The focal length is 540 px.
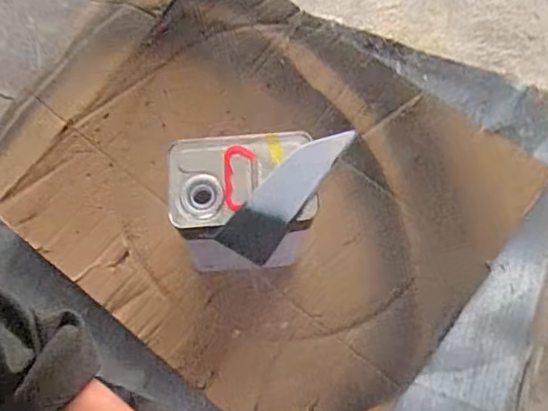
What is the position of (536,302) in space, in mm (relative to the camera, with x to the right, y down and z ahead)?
(396, 147, 844)

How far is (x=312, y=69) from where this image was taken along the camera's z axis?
0.964 metres

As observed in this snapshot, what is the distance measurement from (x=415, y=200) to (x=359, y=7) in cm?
124.5

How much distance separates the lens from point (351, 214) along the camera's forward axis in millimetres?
891

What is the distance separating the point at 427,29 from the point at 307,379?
1403 millimetres

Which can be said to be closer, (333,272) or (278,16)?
(333,272)

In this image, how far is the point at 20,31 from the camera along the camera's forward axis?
1674 mm

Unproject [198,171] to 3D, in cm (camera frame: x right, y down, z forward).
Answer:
(-8.8, -4.0, 63.0)

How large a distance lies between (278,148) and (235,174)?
61mm

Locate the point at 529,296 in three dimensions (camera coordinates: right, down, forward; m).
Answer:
(0.388, 0.138, 0.848)

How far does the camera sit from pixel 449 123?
36.87 inches

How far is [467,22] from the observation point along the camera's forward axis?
6.017 feet

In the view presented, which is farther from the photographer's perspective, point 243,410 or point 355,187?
point 355,187

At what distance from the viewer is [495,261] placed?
870 mm

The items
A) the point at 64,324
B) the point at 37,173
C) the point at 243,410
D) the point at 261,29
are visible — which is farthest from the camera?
the point at 261,29

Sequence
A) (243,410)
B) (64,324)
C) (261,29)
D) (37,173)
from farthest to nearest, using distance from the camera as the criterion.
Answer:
(261,29)
(37,173)
(243,410)
(64,324)

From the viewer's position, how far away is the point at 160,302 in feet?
2.724

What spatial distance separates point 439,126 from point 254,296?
42.4cm

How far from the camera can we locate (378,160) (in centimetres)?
91.6

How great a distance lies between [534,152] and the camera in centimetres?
92.9

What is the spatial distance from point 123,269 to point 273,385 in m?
0.288

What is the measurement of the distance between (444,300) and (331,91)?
1.287ft
